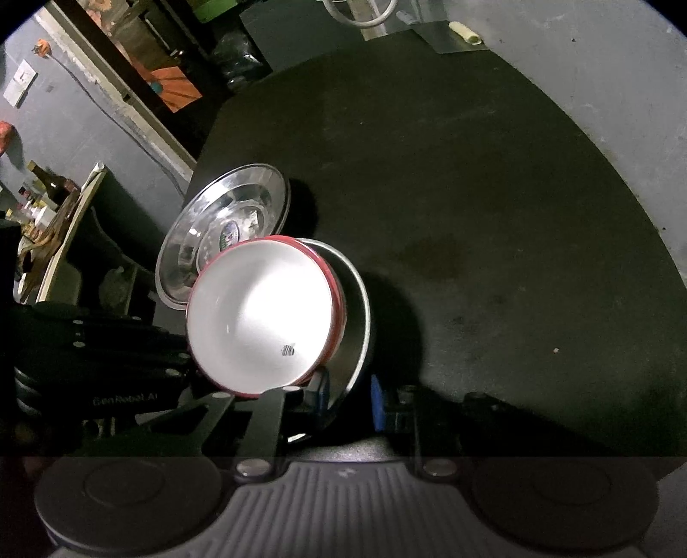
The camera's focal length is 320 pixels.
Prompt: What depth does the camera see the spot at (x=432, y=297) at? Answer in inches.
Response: Close to 8 in.

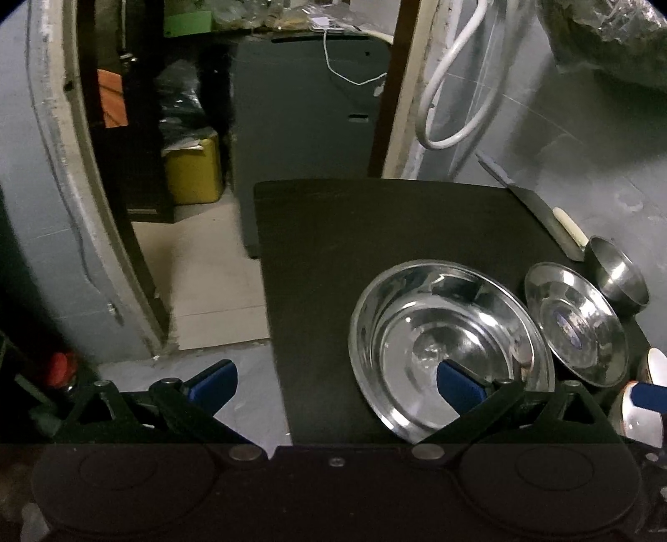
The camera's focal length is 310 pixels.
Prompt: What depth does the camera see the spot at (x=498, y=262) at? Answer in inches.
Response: Close to 12 in.

